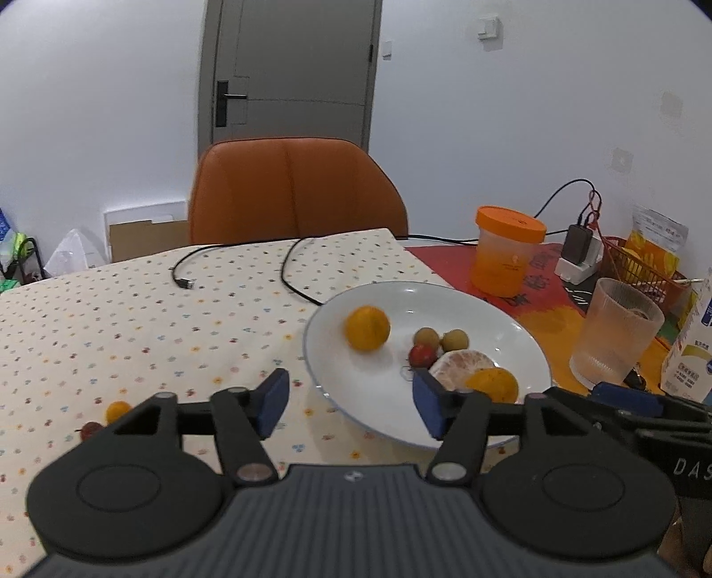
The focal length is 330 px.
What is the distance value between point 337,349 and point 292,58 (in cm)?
158.0

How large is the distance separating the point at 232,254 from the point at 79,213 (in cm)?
145.0

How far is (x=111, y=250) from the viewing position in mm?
1324

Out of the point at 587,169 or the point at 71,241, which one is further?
the point at 71,241

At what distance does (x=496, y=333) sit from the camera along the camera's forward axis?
301mm

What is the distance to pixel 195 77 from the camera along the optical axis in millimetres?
1153

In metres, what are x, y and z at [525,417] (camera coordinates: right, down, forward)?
(0.049, 0.034, 0.080)

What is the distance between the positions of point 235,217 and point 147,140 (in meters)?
1.177

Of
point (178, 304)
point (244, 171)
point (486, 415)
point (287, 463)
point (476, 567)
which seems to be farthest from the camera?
point (244, 171)

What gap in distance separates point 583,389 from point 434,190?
109.8 cm

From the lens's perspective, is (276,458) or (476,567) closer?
(476,567)

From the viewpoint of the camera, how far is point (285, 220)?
640 mm

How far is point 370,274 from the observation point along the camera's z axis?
1.434 ft

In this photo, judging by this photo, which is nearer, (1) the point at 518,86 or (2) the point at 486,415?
(2) the point at 486,415

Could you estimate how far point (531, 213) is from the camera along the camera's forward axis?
829 millimetres

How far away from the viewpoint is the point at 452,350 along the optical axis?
0.903 feet

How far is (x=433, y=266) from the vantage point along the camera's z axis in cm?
49.2

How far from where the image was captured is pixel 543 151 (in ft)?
2.410

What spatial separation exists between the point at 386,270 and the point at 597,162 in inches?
24.74

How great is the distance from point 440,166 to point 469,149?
0.175 meters

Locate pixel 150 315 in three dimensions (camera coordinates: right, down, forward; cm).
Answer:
(-22.0, 2.0, 31.1)

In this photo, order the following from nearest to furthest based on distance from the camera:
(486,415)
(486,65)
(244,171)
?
(486,415) < (244,171) < (486,65)

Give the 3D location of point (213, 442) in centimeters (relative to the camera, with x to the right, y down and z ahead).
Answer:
(-9.5, 9.9, 19.6)
